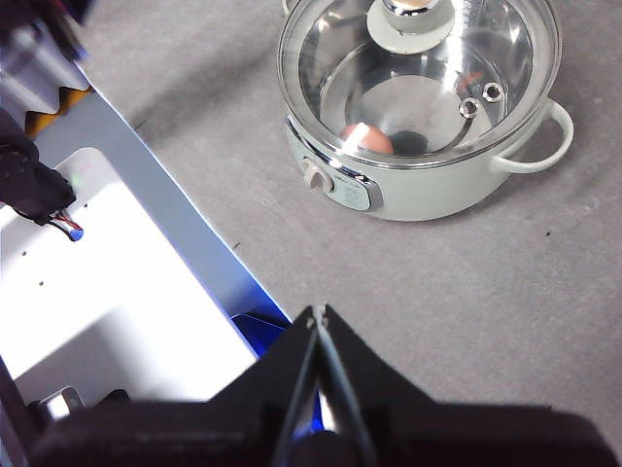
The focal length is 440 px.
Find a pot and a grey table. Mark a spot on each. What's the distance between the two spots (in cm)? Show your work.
Pot: pixel (428, 190), depth: about 37.6 cm
Grey table: pixel (467, 302), depth: about 43.5 cm
Offset across the image: about 11.8 cm
Depth offset = 43.5 - 37.6 = 5.9 cm
Total distance = sqrt(offset across the image^2 + depth offset^2) = sqrt(11.8^2 + 5.9^2) = 13.2 cm
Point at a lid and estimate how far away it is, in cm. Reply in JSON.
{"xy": [418, 78], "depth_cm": 48.3}
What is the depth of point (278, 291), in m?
0.469
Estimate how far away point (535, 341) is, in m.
0.413
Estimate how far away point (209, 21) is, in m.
0.611
